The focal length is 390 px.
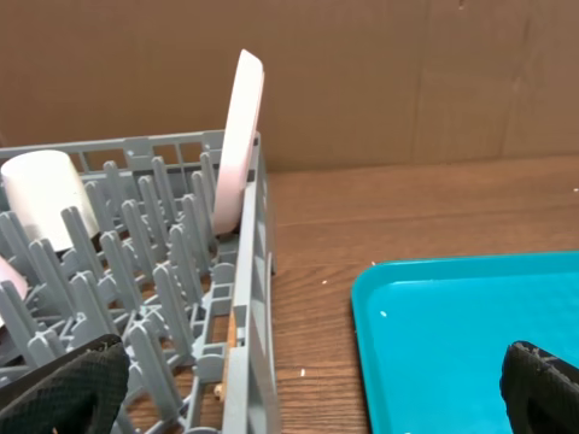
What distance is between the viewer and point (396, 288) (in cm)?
35.9

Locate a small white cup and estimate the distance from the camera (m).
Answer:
(42, 194), 0.382 m

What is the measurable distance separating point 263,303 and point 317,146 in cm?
37.3

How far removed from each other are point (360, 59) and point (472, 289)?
349 mm

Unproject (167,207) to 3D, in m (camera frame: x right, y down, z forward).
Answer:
(-0.147, -0.011, 0.486)

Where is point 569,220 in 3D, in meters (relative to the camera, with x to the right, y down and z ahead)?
(0.332, 0.004, 0.438)

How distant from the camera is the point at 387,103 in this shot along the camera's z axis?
56.6 centimetres

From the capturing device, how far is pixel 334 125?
58.8cm

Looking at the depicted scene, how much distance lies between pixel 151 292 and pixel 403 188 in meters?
0.354

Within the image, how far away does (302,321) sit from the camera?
339 millimetres

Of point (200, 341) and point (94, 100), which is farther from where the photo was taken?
point (94, 100)

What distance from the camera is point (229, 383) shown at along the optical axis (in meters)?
0.165

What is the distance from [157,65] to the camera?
0.552 meters

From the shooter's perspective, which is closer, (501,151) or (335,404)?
(335,404)

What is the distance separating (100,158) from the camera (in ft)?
1.876

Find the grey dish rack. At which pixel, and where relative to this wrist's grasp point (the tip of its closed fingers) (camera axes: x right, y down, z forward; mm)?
(246, 303), offset (-28, 12, 116)

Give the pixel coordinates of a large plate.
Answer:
(238, 139)

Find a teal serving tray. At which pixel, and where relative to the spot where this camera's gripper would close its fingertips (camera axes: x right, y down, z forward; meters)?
(533, 303), offset (0.207, 0.041, 0.230)

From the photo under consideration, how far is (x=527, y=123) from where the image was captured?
1.893ft

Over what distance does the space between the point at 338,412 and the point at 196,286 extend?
15.2 centimetres

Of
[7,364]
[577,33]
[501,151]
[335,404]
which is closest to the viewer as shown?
[335,404]
